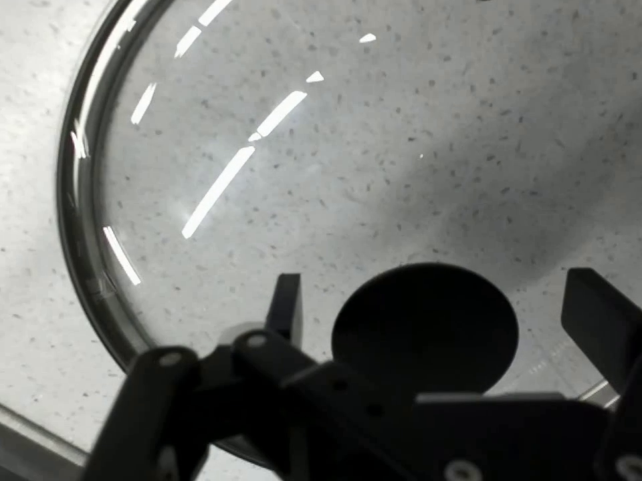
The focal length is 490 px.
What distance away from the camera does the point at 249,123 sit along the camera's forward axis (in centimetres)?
18.9

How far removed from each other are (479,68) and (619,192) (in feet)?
0.260

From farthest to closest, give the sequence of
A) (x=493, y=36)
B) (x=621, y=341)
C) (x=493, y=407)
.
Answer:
(x=493, y=36) → (x=621, y=341) → (x=493, y=407)

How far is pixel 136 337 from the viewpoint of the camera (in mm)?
238

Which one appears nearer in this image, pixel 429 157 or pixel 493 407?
pixel 493 407

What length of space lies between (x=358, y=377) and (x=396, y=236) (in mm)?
123

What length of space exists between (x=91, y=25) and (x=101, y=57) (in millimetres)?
11

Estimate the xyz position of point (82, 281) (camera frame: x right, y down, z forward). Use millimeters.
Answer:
(-104, 18, 219)

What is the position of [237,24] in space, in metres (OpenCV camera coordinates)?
(-0.029, -0.076, 0.173)

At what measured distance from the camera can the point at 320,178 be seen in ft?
0.650

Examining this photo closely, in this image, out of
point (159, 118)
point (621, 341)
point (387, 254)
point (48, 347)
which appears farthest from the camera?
point (48, 347)

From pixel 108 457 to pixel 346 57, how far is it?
146 mm

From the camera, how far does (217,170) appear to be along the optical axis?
0.199 meters

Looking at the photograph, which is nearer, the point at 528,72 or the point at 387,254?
the point at 528,72

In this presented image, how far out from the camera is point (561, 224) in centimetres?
20.1

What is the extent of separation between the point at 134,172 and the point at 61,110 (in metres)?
0.034

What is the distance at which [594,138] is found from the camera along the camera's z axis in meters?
0.184

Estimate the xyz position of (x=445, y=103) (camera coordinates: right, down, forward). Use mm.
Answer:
(47, -52, 181)

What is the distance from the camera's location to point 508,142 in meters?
0.187

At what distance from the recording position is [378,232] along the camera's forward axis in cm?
20.8

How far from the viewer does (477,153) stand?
19.0 cm

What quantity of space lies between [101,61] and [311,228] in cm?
10.1
